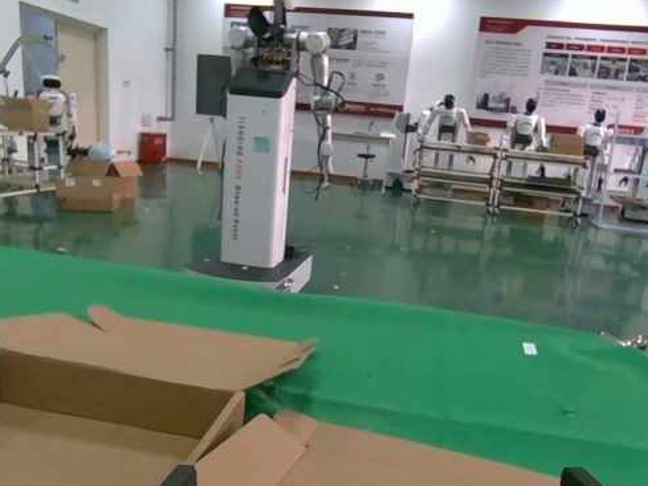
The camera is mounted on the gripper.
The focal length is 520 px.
Question: What is the depth value of the empty box located at (19, 461), in meters?
Answer: 0.42

Question: How much more depth does the spot at pixel (532, 47) have than the spot at pixel (300, 444), in meters?
Answer: 5.72

Question: Tell me whether the spot at pixel (98, 121) is closer to the camera than the spot at pixel (288, 77). Return a boolean.
Answer: False

Question: Given the spot at pixel (111, 376) and the spot at pixel (77, 1), return the one farther from the camera.
Answer: spot at pixel (77, 1)

Question: Give me the depth of the spot at pixel (392, 110). Report lengths in meters.
Answer: 6.63

